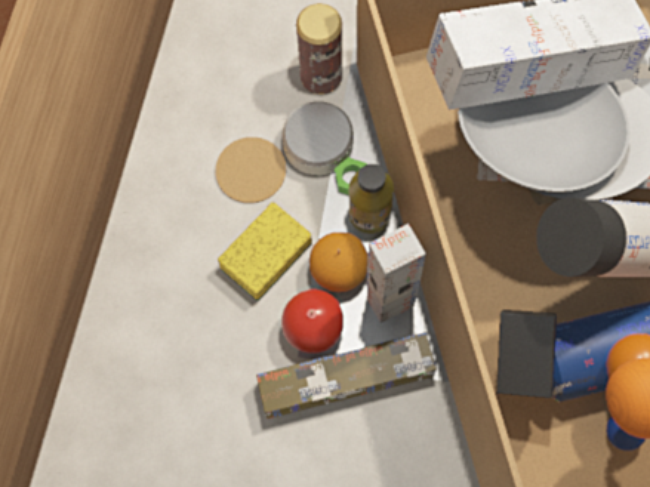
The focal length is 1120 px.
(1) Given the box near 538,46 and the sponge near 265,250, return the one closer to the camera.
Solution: box
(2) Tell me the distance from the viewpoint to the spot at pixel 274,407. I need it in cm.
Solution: 121
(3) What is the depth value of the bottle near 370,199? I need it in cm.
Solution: 123
